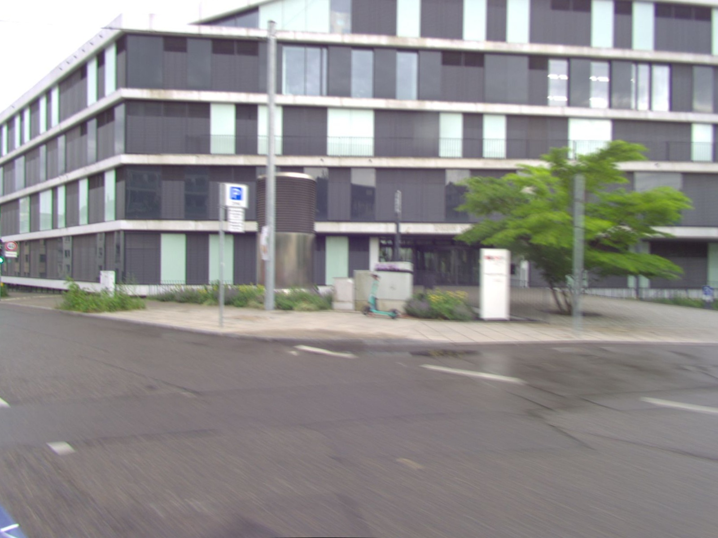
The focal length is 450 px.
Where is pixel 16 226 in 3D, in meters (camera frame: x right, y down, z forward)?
(-30.21, -3.62, 37.43)

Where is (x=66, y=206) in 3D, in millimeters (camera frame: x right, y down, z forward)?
(-20469, -4246, 29957)

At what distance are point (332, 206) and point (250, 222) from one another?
4.79 metres

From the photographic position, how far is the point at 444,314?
42.6ft

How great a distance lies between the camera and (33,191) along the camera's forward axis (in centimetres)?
3354

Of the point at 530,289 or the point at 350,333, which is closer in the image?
the point at 350,333

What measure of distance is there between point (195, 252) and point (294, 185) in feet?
31.7

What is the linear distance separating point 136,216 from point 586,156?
21962 millimetres

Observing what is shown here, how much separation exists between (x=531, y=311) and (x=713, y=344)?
616cm

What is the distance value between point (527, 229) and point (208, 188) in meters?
17.8

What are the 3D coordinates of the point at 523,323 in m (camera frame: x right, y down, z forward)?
(4.45, 1.44, 12.58)

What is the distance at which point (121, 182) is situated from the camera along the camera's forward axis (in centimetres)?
2459

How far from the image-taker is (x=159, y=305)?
1976cm

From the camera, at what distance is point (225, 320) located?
1316cm

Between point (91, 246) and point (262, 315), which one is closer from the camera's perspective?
point (262, 315)

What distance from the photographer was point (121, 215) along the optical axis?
24.7 m

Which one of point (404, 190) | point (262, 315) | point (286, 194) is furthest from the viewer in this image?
point (404, 190)

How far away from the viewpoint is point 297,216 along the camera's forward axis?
18.6m

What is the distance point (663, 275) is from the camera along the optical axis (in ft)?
47.8

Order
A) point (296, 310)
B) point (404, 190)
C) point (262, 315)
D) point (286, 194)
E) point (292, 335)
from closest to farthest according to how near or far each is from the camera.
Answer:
point (292, 335) → point (262, 315) → point (296, 310) → point (286, 194) → point (404, 190)

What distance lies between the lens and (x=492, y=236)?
15.1 meters

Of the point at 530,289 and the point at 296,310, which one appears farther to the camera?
the point at 296,310

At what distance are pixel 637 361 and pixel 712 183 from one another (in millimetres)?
24950
